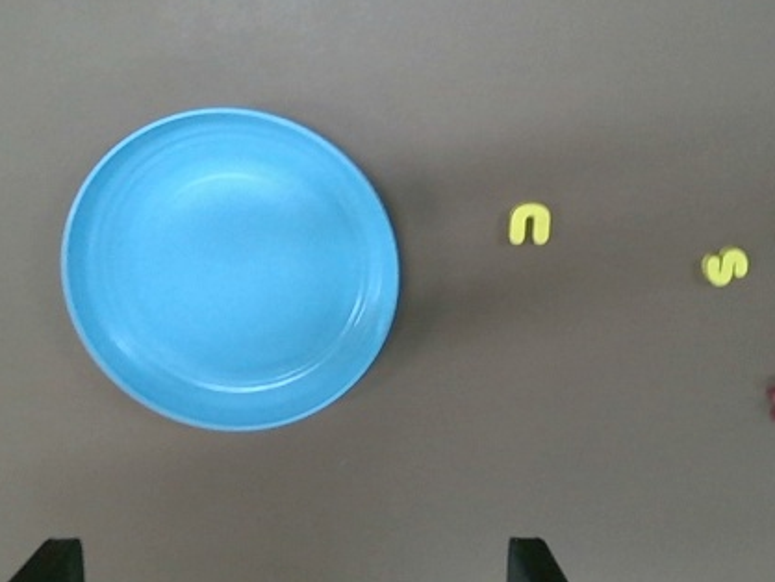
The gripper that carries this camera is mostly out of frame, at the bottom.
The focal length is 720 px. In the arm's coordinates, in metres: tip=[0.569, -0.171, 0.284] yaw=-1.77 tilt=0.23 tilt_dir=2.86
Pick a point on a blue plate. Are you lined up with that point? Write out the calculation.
Blue plate: at (232, 256)
Spot straight below the gripper: (333, 240)
Gap right in the picture ≈ -0.061 m
Gap up in the picture ≈ -0.009 m
Picture right, in the arm's axes = (cos(yaw), sin(yaw)) = (cos(-1.77), sin(-1.77)) = (-0.198, -0.980)
Picture up, in the arm's axes = (-sin(yaw), cos(yaw)) = (0.980, -0.198)
Move = gap right × picture right + gap up × picture up = -0.061 × (-0.198, -0.980) + (-0.009) × (0.980, -0.198) = (0.003, 0.062) m
New position = tip + move = (0.569, -0.171) + (0.003, 0.062) = (0.572, -0.109) m
Distance to move = √(0.003² + 0.062²) = 0.062 m
Lined up (within 0.02 m)? 0.062 ≥ 0.02, so no
